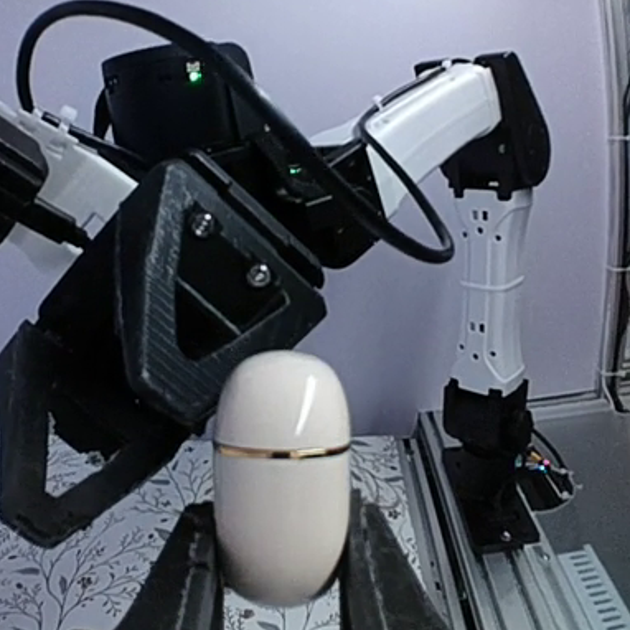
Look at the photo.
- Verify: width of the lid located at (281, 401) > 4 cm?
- no
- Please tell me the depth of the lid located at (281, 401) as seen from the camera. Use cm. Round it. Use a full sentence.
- The camera depth at the lid located at (281, 401) is 8 cm.
